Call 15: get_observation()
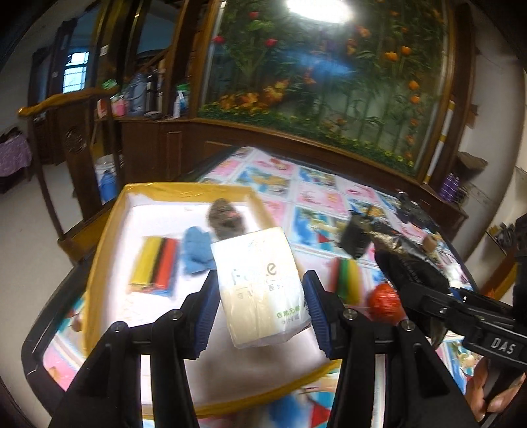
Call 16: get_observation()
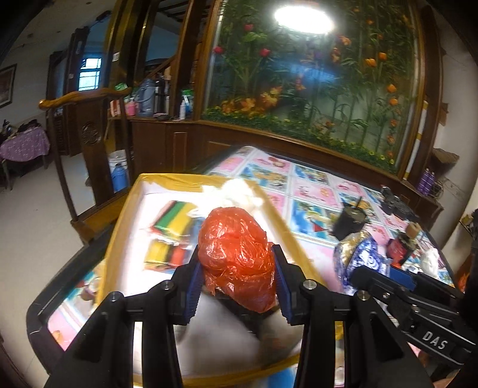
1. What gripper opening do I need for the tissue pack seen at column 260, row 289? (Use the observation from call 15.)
4.6 cm
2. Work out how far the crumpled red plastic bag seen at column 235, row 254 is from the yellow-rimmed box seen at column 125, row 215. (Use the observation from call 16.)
19.6 cm
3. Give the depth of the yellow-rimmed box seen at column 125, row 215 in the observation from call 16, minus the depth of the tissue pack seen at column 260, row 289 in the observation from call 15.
11.0 cm
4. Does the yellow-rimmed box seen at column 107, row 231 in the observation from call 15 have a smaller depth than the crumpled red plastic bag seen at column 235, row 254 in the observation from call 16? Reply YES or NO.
NO
